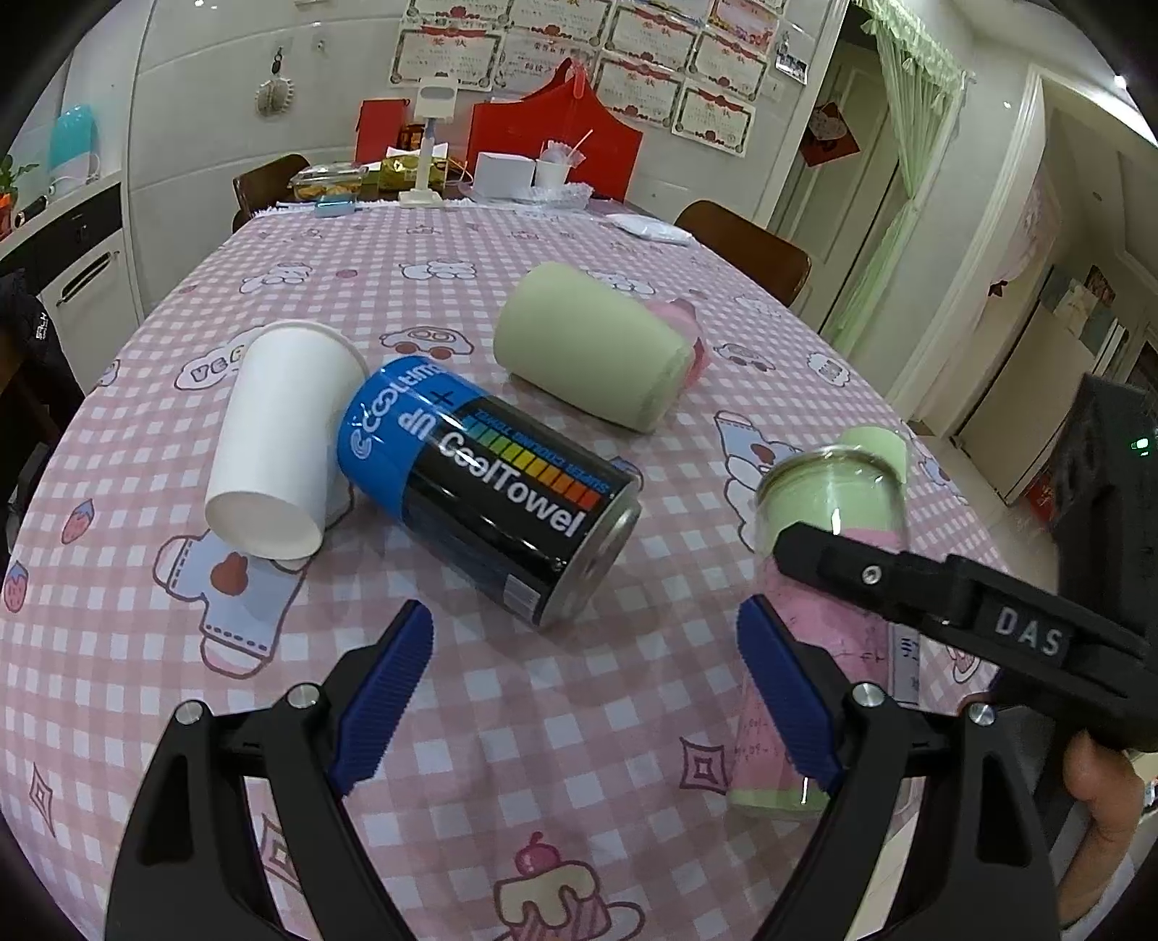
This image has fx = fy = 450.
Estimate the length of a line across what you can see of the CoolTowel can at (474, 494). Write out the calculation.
Real size ≈ 5.9 cm
Opposite edges: (440, 555), (522, 413)
Size in the image = √((522 - 440)² + (555 - 413)²) = 164 px
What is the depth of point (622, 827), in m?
0.121
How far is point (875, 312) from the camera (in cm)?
177.2
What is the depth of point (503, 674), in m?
0.154
